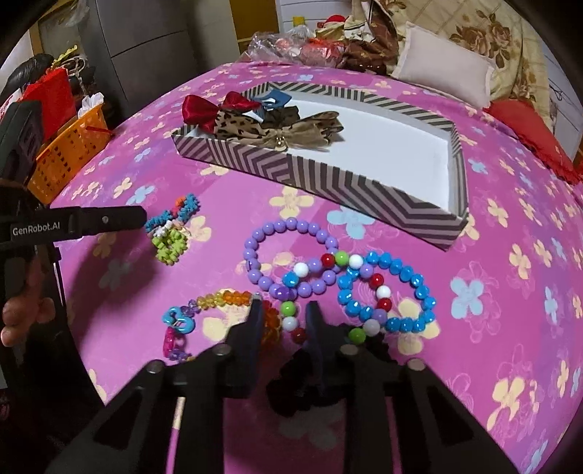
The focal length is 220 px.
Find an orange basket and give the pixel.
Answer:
(62, 160)

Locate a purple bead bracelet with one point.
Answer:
(288, 255)

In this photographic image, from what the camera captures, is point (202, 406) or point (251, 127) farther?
point (251, 127)

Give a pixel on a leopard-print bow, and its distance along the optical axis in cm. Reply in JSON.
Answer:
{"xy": [277, 132], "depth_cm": 23.1}

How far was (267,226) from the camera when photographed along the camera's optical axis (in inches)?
6.72

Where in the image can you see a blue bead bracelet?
[394,292]

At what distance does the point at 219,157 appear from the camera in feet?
0.724

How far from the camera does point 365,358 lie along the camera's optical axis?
0.229 feet

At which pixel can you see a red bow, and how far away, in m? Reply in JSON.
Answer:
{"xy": [204, 109], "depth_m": 0.219}

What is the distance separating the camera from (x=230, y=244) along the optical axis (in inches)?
6.82

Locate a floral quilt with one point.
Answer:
[485,40]

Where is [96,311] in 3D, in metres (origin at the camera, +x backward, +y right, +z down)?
(-0.149, -0.174, 0.058)

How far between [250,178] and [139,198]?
0.145m

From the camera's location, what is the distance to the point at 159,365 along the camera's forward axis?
6.4 centimetres

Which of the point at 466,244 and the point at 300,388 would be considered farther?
the point at 466,244

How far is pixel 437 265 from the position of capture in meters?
0.140

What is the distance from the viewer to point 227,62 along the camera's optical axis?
3.915 ft

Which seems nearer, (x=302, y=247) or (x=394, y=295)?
(x=394, y=295)

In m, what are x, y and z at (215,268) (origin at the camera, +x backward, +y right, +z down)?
(-0.162, -0.049, 0.014)

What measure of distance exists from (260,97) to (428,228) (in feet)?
1.053

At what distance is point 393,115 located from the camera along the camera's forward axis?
0.264 meters

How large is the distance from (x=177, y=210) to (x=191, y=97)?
0.482 feet

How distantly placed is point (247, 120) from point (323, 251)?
0.549 feet
